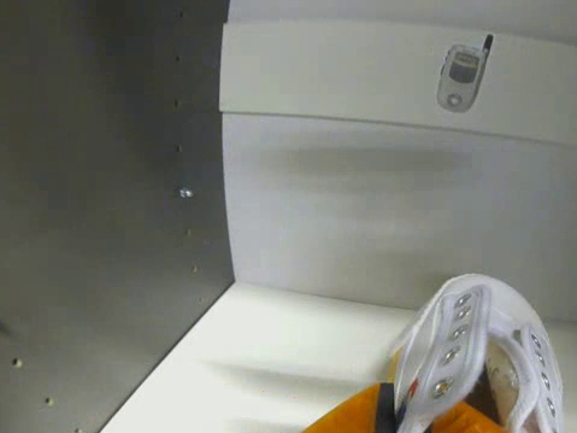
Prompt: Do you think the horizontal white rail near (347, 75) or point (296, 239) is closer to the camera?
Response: It's the horizontal white rail near (347, 75).

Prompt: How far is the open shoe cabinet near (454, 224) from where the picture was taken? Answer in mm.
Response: Roughly 239 mm from the viewpoint.

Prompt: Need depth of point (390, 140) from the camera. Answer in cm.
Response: It's 22.9 cm away.

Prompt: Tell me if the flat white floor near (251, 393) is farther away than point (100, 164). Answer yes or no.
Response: Yes.

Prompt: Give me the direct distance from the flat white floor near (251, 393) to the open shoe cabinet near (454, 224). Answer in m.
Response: The distance is about 0.177 m.

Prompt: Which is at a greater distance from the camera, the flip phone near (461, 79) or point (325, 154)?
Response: Point (325, 154), by depth.

